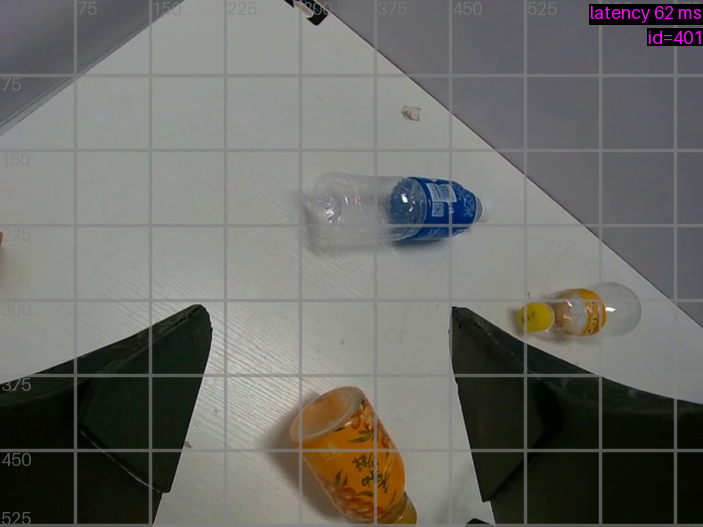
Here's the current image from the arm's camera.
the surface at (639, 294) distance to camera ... 61.9 centimetres
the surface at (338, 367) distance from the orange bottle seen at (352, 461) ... 10.2 centimetres
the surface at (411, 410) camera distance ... 40.4 centimetres
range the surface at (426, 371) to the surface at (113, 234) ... 30.6 centimetres
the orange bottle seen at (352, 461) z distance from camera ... 29.5 centimetres
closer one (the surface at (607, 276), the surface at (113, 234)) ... the surface at (113, 234)
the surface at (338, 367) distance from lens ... 38.7 centimetres
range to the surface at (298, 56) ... 48.6 centimetres
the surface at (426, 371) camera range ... 42.4 centimetres
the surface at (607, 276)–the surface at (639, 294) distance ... 6.7 centimetres
